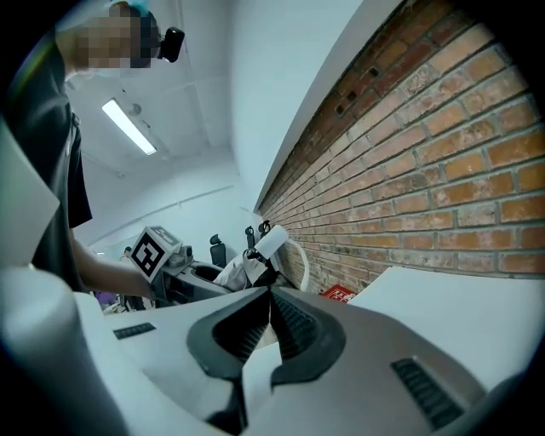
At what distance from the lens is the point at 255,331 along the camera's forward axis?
82 mm

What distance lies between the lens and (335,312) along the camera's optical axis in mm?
65

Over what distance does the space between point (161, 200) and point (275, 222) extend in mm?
2478

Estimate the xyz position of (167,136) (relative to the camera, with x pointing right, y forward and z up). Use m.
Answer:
(-1.947, 1.720, 1.531)

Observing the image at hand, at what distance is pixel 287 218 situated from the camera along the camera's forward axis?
1275 mm

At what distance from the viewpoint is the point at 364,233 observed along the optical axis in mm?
473

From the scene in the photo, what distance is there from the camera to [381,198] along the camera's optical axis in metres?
0.360

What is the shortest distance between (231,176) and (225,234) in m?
1.196

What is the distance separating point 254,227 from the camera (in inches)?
99.06

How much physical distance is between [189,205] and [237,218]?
40.29 inches

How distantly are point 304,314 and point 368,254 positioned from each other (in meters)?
0.566

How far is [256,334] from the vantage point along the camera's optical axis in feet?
0.267

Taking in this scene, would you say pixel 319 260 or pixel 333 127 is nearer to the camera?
pixel 333 127

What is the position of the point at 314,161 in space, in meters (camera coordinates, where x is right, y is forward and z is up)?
(0.223, 0.637, 0.313)

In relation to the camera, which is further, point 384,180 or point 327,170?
point 327,170

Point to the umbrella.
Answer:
(250, 261)

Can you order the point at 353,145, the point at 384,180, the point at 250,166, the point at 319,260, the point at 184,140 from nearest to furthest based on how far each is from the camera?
the point at 384,180 < the point at 353,145 < the point at 319,260 < the point at 250,166 < the point at 184,140

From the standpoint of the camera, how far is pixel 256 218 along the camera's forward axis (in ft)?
8.292
